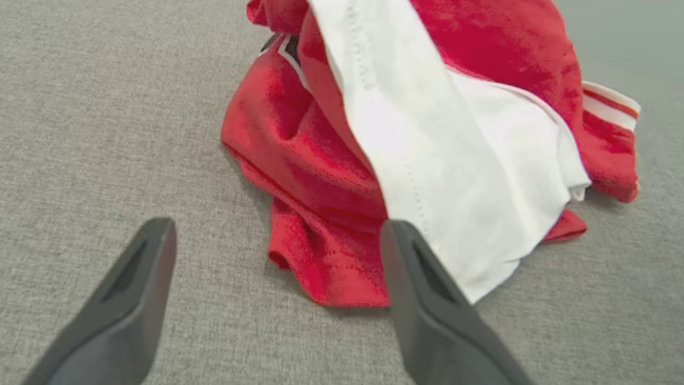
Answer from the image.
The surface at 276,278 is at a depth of 17.8 centimetres.
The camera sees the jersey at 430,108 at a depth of 17.4 centimetres.
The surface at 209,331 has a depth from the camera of 15.7 centimetres.
